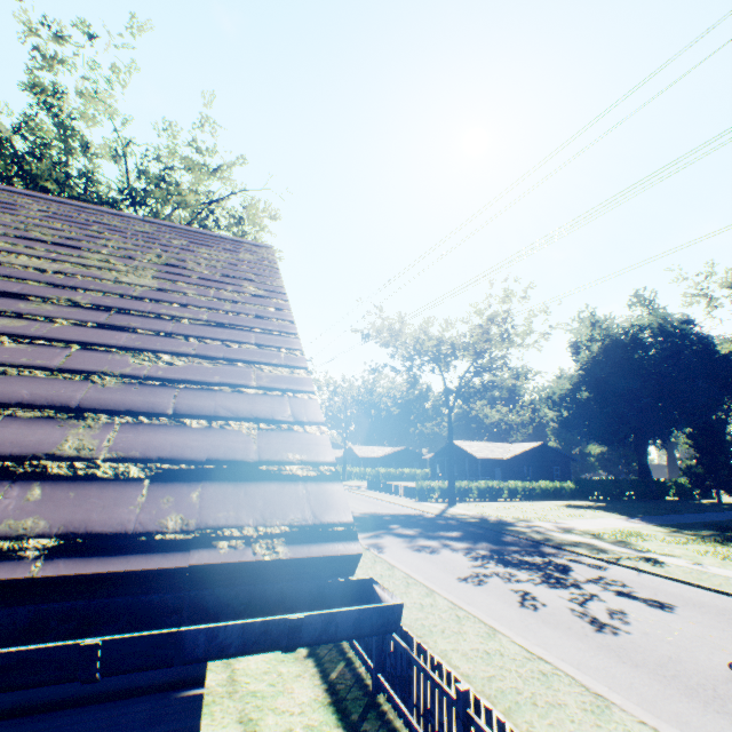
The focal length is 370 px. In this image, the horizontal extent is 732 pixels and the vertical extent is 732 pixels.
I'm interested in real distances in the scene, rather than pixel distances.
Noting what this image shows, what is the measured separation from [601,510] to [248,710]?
3570cm

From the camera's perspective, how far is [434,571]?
13164 mm

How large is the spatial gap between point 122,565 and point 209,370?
1.36 meters

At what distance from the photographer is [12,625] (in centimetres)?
104

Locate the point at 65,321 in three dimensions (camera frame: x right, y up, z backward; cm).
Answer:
(-198, 29, -241)

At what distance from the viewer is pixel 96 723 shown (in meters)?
1.20

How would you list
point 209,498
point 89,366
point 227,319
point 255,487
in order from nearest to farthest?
point 209,498 → point 255,487 → point 89,366 → point 227,319

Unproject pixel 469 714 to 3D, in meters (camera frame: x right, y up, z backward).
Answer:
(1.16, -3.89, -4.09)

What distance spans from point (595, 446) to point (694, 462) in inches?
1273

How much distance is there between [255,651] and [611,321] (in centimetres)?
5516

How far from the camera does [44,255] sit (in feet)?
11.4

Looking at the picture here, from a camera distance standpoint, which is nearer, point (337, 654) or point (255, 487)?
point (255, 487)

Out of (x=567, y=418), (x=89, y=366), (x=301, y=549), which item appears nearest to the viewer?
(x=301, y=549)

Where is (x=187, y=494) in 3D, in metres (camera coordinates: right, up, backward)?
(-0.69, -0.50, -1.42)

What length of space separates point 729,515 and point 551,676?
3807 centimetres

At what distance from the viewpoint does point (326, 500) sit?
1571mm

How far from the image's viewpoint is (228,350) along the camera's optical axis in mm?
2639

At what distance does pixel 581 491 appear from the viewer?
43.2m

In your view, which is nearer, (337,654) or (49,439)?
(49,439)

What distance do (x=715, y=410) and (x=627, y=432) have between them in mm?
12170

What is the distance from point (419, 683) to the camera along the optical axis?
5129 mm

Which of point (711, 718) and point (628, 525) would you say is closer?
point (711, 718)

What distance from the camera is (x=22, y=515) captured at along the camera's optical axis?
1.18 metres
